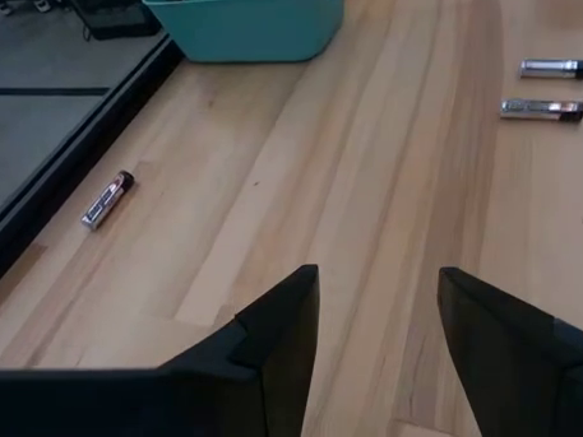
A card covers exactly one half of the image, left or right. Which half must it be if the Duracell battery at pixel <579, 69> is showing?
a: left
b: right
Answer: a
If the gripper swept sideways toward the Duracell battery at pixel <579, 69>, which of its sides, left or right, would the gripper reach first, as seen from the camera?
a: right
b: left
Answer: b
